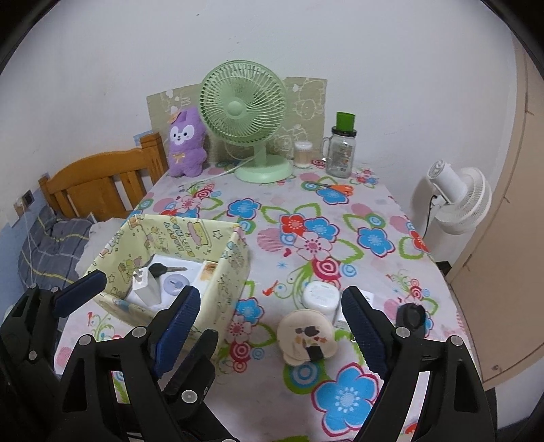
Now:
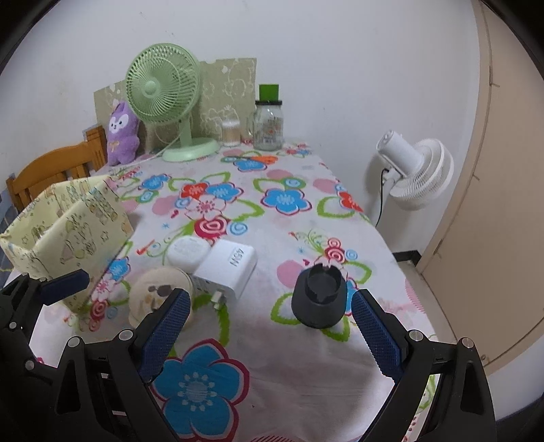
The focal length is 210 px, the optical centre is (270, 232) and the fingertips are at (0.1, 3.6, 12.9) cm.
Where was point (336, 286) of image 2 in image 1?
[420, 319]
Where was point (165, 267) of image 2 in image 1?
[302, 310]
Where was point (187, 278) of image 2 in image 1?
[326, 319]
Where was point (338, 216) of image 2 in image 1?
[413, 257]
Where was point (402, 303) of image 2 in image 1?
[454, 328]
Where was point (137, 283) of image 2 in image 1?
[281, 326]
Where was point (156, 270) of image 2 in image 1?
[296, 313]
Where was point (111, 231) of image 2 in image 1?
[240, 277]
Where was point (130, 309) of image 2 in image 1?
[283, 351]
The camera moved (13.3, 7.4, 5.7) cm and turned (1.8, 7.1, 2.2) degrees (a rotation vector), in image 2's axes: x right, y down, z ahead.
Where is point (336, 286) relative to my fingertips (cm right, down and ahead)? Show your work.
In image 1: (420, 319)
Lens distortion: too large to triangulate
Depth by eye: about 19.7 cm
Right of the camera: about 6.6 cm
Down from the camera: about 5.4 cm
From the fingertips = (right, down, depth) - fingertips = (6.6, 5.4, 19.7) - (0.1, 3.6, 12.9) = (6.5, 1.8, 6.8) cm
Between the fingers? no
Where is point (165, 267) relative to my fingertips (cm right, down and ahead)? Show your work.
In image 1: (302, 310)
Lens distortion: too large to triangulate
Depth by eye: about 21.0 cm
Right of the camera: about -11.7 cm
Down from the camera: about 3.8 cm
From the fingertips = (right, down, depth) - fingertips = (-11.7, 3.8, 21.0) - (0.1, 3.6, 12.9) = (-11.8, 0.2, 8.1) cm
Between the fingers? no
